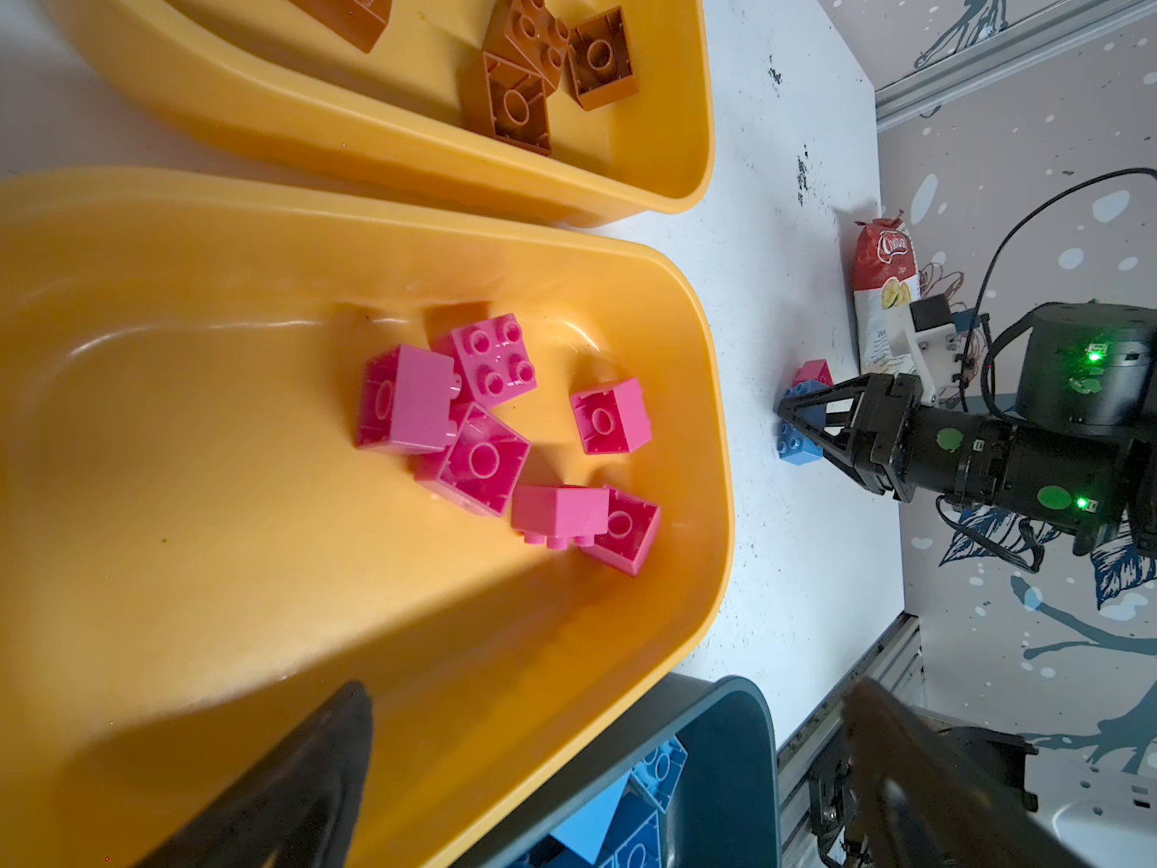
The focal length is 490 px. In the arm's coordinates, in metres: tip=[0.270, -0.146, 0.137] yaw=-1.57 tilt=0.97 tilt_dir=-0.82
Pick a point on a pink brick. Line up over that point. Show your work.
Pink brick: pixel (409, 377)
Going straight down, the gripper lands at: (364, 605)
Error right in the image ~ -0.003 m
Error up in the image ~ 0.073 m
Image right, in the arm's axes = (cos(yaw), sin(yaw)) = (cos(-1.57), sin(-1.57)) = (0.001, -1.000)
Image up, in the arm's axes = (-sin(yaw), cos(yaw)) = (1.000, 0.001)
Move = error right * image right + error up * image up = -0.003 * (0.001, -1.000) + 0.073 * (1.000, 0.001) = (0.073, 0.003) m
New position = tip + move = (0.270, -0.146) + (0.073, 0.003) = (0.343, -0.143) m
Length of the move = sqrt(0.073**2 + 0.003**2) = 0.073 m
Lined up before the move (within 0.02 m)? 0.073 >= 0.02, so no
